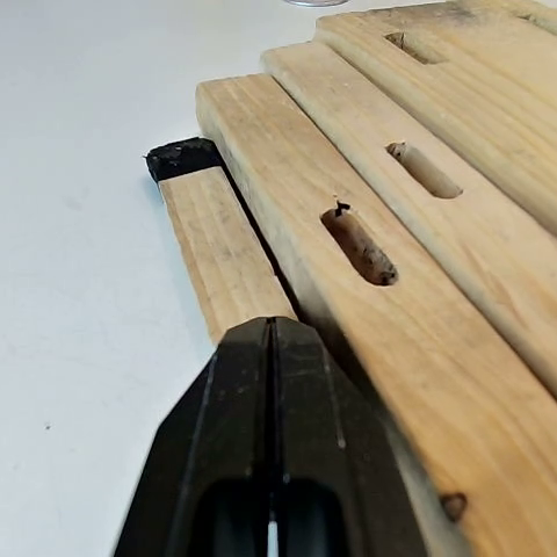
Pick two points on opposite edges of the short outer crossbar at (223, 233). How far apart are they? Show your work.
Actual size ≈ 2.6 cm
Endpoints: (180, 249), (253, 222)
Apparent size = √((253 - 180)² + (249 - 222)²) = 78 px
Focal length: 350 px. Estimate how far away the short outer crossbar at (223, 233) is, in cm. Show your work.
Depth = focal length · actual size / apparent size = 350 · 2.6 / 78 = 11.7 cm
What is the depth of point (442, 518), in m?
0.064
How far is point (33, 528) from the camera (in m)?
0.079
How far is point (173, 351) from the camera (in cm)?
10.5
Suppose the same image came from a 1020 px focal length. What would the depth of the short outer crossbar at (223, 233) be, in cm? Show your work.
Depth = focal length · actual size / apparent size = 1020 · 2.6 / 78 = 34.0 cm
